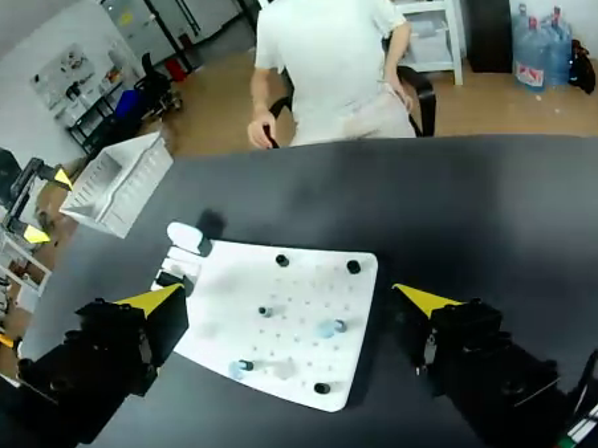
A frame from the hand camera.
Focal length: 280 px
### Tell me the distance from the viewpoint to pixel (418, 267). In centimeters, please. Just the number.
25.7

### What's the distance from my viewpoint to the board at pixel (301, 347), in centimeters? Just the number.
24.9

